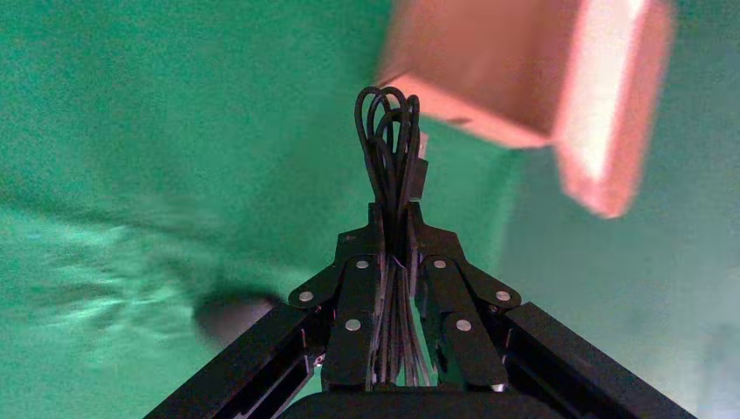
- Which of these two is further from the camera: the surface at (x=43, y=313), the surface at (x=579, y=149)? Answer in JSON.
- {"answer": "surface at (x=579, y=149)"}
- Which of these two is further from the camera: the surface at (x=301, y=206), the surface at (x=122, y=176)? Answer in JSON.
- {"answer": "surface at (x=301, y=206)"}
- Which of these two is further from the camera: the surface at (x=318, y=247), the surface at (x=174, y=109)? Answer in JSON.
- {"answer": "surface at (x=318, y=247)"}
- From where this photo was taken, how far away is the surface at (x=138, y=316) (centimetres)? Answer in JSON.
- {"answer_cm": 28.1}
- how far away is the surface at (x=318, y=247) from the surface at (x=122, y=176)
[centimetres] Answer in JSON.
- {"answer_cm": 15.7}
